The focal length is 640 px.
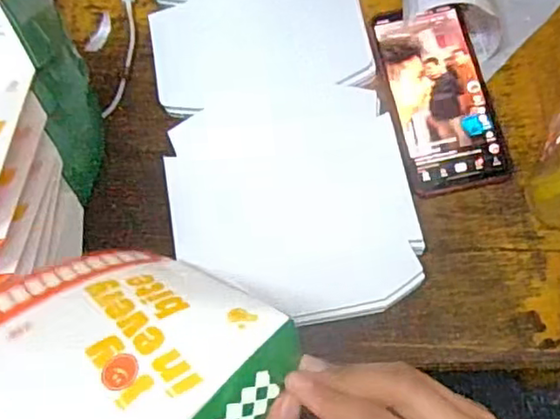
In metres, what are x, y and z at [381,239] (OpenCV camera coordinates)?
(0.077, 0.023, 0.477)

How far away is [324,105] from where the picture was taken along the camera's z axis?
0.522 meters

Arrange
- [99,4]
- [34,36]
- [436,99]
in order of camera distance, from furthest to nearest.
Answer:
1. [99,4]
2. [436,99]
3. [34,36]

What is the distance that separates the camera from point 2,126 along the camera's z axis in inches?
14.62

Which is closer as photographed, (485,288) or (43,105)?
(43,105)

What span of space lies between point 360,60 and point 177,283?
288 millimetres

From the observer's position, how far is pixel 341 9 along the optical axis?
54.7 cm

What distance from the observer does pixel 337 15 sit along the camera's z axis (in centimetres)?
54.7

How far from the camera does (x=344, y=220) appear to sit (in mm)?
486

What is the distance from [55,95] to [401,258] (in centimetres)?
27.0

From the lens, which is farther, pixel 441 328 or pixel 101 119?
pixel 101 119

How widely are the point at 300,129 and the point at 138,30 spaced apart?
0.570 ft

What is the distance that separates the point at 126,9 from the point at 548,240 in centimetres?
40.6

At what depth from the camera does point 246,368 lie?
0.912ft

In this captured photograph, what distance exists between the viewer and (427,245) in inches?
18.98

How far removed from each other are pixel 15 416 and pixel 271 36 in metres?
0.376

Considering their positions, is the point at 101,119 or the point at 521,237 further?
the point at 101,119

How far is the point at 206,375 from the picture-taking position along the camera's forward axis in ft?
0.904

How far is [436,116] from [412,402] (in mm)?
290

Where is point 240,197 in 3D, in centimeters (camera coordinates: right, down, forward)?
(-3.0, -0.9, 49.5)

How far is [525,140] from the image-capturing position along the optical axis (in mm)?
499

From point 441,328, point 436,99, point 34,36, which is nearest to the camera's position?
point 34,36

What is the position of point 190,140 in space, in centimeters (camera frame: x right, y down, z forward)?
(-7.2, -5.5, 51.9)
